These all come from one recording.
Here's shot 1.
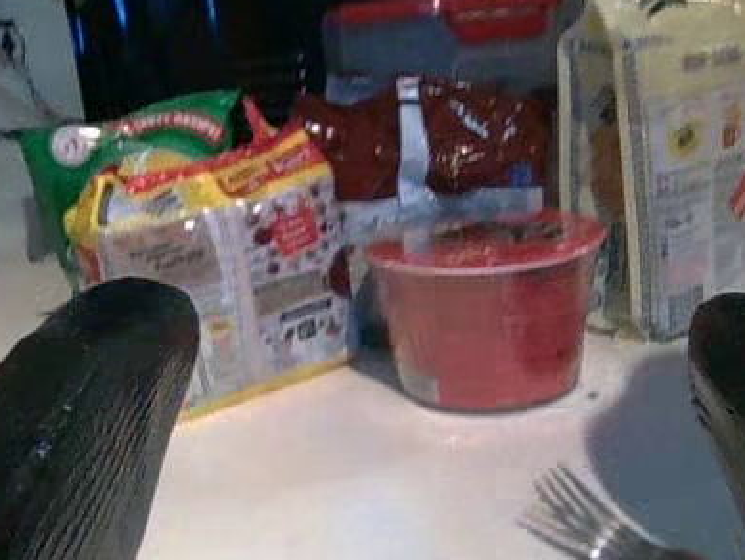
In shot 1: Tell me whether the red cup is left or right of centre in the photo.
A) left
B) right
B
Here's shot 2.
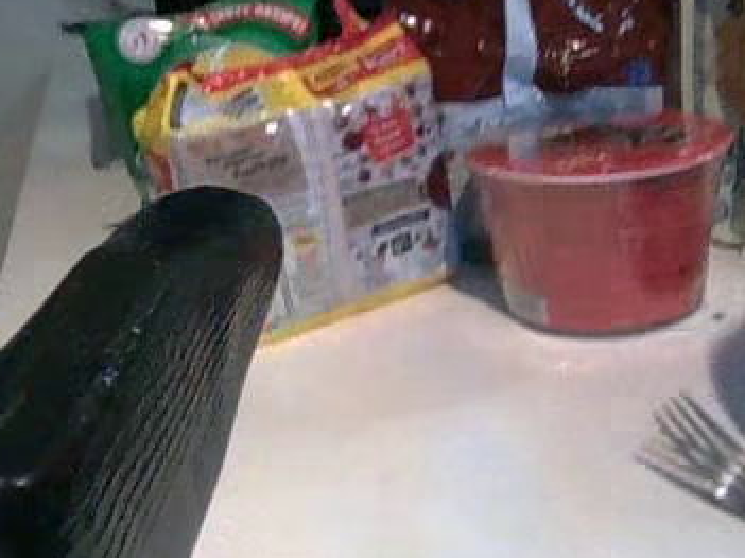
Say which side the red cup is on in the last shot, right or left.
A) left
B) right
B
